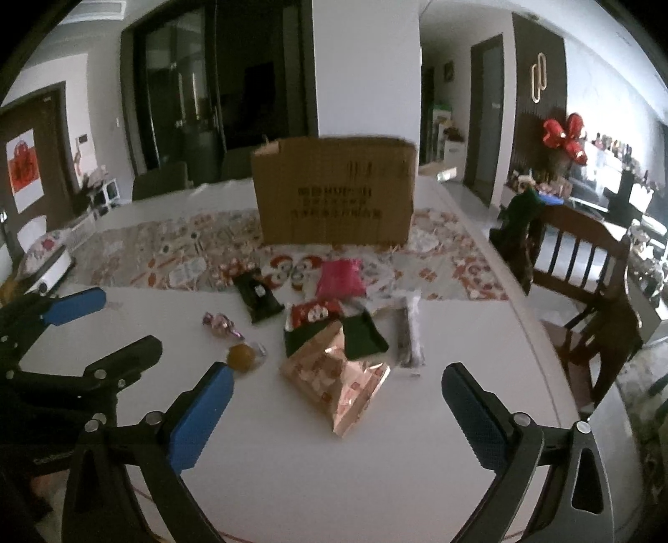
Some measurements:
Prompt: Depth reading at the brown cardboard box at (334,189)? A rough figure will do. Say it as you would aloud.
Response: Three hundred thirty-four millimetres

Prompt: Depth reading at the shiny copper-pink foil bag at (338,376)? A rough figure will do. Say it as you would aloud.
Response: One hundred seventy-six millimetres

Prompt: Depth reading at the plain magenta pouch at (339,277)? A rough figure will do. Say it as you would aloud.
Response: Two hundred ninety-six millimetres

